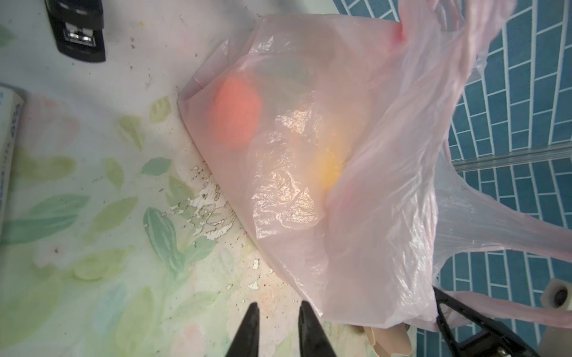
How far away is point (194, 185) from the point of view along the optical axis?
0.714 ft

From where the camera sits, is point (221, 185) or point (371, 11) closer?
point (221, 185)

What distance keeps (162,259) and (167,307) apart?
0.04 meters

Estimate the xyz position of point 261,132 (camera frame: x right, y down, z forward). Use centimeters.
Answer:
(-1.6, -4.9, 17.7)

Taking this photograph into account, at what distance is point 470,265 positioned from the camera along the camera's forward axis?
735 mm

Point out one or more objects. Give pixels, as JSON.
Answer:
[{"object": "red-orange ball", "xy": [236, 115]}]

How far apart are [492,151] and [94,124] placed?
1090 millimetres

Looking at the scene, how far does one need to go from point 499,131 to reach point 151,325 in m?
1.01

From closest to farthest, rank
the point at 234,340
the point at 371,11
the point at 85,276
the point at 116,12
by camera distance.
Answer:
the point at 234,340, the point at 85,276, the point at 116,12, the point at 371,11

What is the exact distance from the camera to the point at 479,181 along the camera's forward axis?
769mm

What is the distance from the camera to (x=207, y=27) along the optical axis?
0.24 meters

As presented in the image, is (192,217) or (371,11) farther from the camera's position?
(371,11)

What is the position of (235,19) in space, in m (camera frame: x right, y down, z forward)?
(-0.058, -0.213, 0.264)

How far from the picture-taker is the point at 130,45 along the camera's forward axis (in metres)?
0.18

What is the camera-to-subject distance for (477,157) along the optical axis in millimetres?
777

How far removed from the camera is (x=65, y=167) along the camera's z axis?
0.15 m

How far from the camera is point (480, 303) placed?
231mm

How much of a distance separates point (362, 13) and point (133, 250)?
65.9 cm
